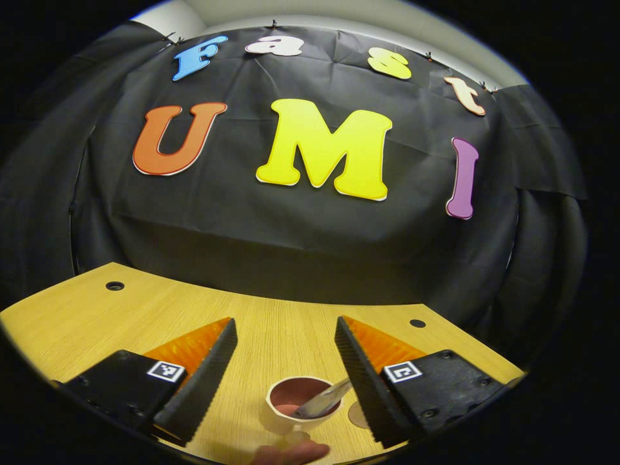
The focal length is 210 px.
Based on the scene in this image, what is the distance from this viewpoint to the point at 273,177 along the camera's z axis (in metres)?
0.496

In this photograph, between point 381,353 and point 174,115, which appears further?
point 174,115

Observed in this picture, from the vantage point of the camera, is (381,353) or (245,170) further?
(245,170)

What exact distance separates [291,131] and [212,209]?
1.024 feet

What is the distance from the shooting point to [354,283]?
21.93 inches

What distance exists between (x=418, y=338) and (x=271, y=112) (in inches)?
30.58

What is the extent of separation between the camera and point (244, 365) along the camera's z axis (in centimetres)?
25.1

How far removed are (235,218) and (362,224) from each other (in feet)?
1.082

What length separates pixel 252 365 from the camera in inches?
10.08

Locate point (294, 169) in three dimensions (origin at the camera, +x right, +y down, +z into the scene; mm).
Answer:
(-36, -182, 502)

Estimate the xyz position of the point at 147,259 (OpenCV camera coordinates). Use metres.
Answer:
(-0.475, 0.090, 0.466)

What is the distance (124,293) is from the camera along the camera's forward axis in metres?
0.315

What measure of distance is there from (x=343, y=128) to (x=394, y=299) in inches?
23.38

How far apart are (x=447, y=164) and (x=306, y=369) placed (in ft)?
2.333

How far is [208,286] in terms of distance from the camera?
0.504 meters

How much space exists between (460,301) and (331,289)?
0.566 metres

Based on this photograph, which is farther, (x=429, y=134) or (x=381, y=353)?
(x=429, y=134)

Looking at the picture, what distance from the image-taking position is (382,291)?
1.872ft

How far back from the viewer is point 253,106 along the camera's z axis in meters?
0.475

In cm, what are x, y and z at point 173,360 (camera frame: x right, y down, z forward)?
(-6.7, 7.3, 6.7)

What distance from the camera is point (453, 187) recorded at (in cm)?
52.6
